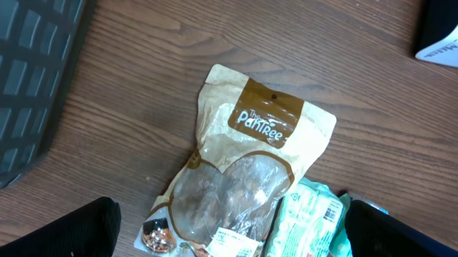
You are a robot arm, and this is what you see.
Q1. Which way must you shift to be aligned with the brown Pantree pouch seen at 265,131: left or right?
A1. right

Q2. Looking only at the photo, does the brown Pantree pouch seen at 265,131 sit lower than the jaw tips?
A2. no

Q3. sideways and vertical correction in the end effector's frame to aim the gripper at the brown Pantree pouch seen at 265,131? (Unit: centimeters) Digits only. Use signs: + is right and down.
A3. 3.9, 4.1

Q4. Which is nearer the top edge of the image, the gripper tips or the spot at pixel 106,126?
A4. the spot at pixel 106,126

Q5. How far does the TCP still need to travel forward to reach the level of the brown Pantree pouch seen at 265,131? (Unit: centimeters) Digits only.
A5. 15.4

